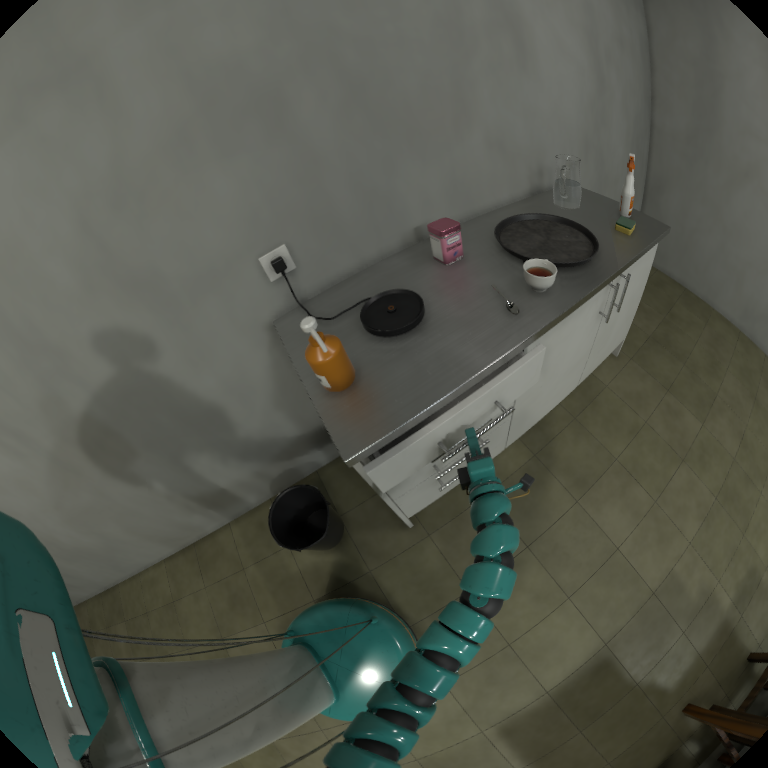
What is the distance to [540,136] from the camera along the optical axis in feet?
2.861

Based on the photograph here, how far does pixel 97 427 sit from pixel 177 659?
4.606ft

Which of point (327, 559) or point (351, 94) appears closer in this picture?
point (351, 94)

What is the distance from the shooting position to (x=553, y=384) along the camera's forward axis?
1.042m

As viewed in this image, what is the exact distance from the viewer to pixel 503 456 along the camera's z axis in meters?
1.336

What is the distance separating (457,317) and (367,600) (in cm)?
110.0

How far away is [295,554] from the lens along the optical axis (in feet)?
4.197

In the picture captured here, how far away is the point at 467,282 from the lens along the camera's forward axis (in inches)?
30.97

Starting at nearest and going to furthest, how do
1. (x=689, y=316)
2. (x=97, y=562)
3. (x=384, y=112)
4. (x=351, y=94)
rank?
(x=351, y=94)
(x=384, y=112)
(x=97, y=562)
(x=689, y=316)

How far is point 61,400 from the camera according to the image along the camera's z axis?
607 mm

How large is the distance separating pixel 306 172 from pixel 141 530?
5.666 feet

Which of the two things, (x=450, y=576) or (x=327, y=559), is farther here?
(x=327, y=559)

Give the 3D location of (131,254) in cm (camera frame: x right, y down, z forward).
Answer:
(-62.9, -32.3, 54.8)

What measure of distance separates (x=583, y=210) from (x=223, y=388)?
1509mm

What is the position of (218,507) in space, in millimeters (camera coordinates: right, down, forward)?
(-829, 618, 1325)

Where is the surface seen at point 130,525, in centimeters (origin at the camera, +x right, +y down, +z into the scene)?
(-125.5, 70.1, 106.8)

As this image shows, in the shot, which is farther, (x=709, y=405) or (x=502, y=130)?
(x=709, y=405)

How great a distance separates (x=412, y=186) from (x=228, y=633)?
6.746 feet

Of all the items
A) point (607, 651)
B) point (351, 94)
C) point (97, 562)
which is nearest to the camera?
point (351, 94)

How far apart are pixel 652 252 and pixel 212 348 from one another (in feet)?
5.655

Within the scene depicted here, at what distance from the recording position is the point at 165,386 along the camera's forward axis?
2.702ft

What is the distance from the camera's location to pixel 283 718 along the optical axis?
44.0 cm

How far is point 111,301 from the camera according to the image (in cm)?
58.0
